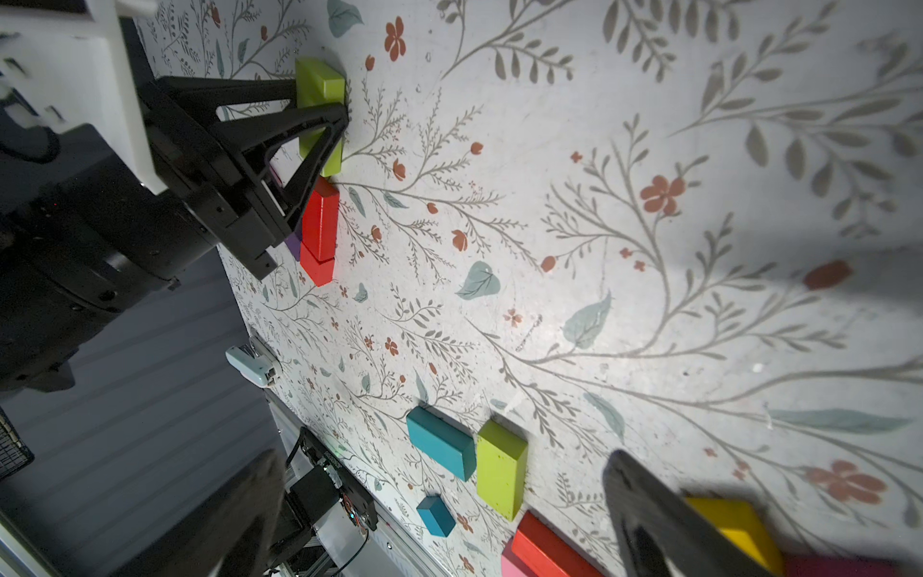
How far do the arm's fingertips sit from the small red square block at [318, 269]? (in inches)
8.9

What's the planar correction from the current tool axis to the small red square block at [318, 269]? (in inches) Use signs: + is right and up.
-4.5, -1.1

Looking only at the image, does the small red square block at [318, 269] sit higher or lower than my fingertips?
higher

